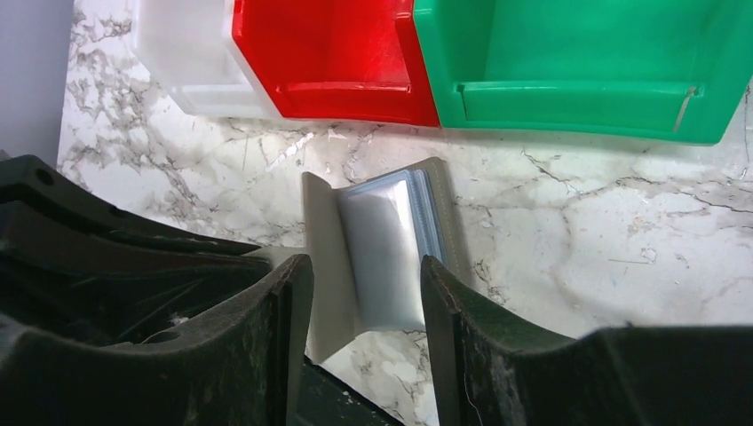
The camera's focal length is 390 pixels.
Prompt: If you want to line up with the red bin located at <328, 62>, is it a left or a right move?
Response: Should be left.

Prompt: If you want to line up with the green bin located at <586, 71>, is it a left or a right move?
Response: Should be right.

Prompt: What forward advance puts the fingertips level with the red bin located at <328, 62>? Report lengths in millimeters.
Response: I'd say 191 mm.

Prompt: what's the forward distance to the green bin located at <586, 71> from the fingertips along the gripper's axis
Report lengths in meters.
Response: Roughly 0.106 m.

